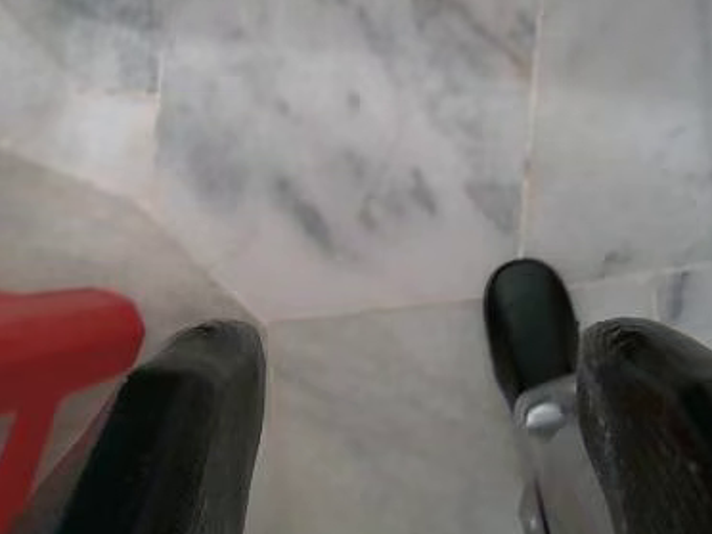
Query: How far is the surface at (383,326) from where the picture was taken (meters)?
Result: 0.665
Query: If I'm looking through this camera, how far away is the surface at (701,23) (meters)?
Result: 0.624
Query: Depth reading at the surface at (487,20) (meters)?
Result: 0.648
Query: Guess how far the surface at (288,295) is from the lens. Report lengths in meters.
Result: 0.676
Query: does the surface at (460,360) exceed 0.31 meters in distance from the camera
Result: Yes
